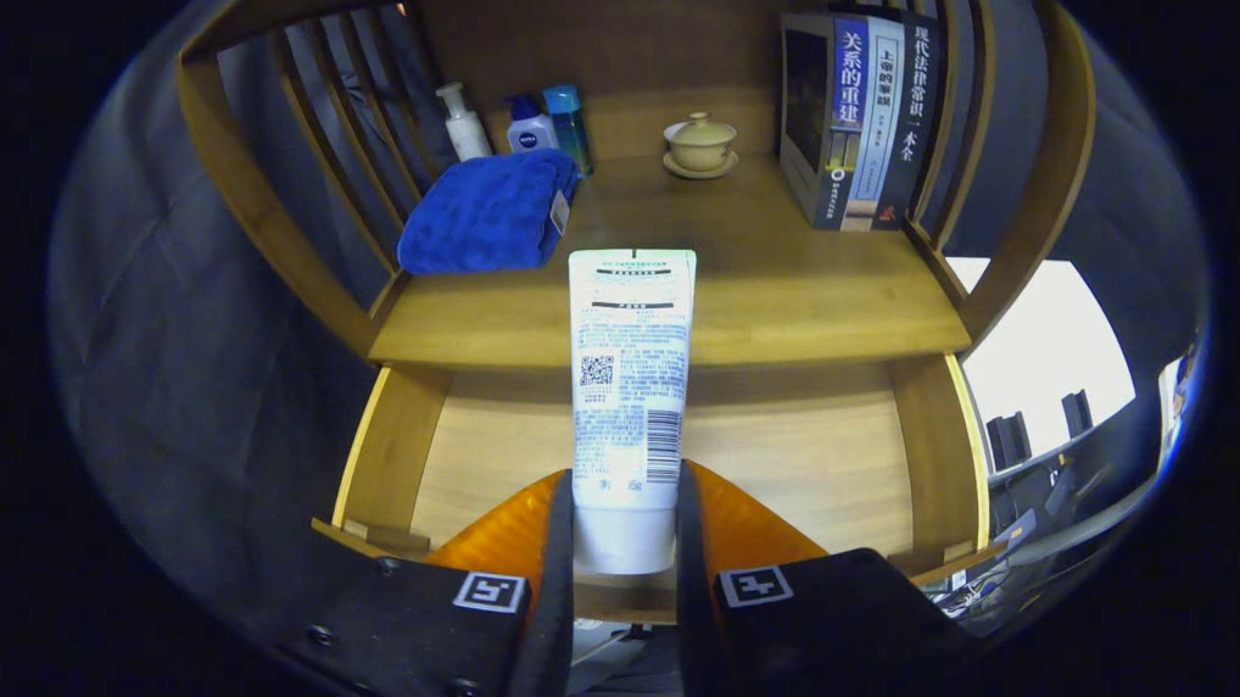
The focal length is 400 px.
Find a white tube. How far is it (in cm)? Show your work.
Pixel: (630, 397)
Opposite edges: (573, 412), (682, 412)
Span in pixels = 682 - 573 = 109 px
True span ≈ 3.4 cm
Depth = focal length × true span / span in pixels = 400 × 3.4 / 109 = 12.5 cm
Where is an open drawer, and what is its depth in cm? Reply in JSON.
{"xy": [810, 446], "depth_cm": 32.4}
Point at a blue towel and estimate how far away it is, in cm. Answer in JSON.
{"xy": [487, 215], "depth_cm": 35.4}
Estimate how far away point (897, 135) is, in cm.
25.0
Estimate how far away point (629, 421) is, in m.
0.118
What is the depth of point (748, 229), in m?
0.368
